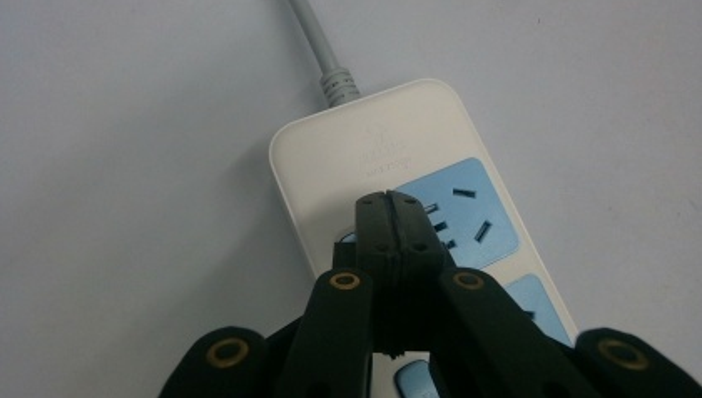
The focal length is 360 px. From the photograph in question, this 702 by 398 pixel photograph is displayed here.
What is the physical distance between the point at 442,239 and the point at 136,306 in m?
0.11

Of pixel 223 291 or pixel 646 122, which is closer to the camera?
pixel 223 291

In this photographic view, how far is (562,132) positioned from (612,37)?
0.06 metres

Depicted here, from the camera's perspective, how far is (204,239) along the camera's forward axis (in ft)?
0.44

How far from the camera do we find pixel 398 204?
9.2 centimetres

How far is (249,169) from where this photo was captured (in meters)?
0.14

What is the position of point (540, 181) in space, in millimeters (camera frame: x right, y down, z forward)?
(83, -8, 158)

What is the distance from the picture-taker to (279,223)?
0.459ft

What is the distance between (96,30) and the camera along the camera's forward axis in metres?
0.15

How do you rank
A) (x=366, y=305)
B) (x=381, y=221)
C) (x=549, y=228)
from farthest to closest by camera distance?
1. (x=549, y=228)
2. (x=381, y=221)
3. (x=366, y=305)

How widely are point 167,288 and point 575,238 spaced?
0.541ft

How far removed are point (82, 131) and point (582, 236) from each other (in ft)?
0.68

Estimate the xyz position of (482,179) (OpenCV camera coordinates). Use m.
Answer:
(0.045, -0.007, 0.123)

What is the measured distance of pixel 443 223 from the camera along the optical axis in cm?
11.9

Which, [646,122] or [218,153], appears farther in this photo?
[646,122]

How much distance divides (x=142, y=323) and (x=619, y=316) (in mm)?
186

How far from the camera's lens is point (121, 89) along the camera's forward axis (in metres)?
0.14

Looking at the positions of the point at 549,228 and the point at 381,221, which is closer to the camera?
the point at 381,221

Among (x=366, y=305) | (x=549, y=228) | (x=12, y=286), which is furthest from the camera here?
(x=549, y=228)

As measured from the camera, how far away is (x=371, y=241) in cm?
8.0

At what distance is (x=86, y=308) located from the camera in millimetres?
126

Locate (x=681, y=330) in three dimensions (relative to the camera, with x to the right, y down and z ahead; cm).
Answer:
(13.9, 5.5, 15.1)

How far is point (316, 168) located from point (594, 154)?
0.13m
